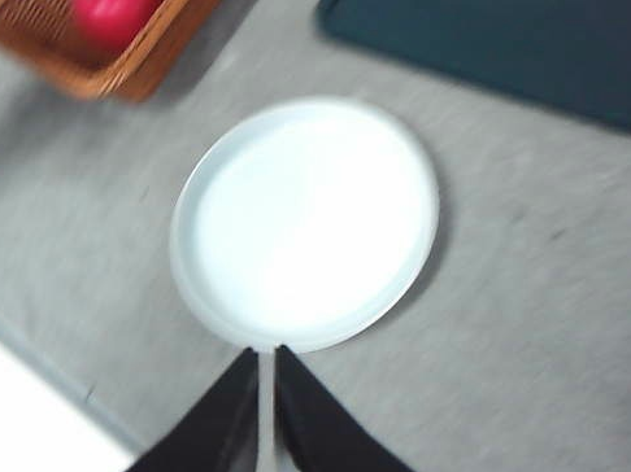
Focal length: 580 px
Keeping the shallow white plate @ 307,217 still, would the gripper need to go left to be in line with it? (Y/N) N.
Would the gripper's fingertips pass the shallow white plate @ 307,217 on a forward move of 70 cm? (Y/N) Y.
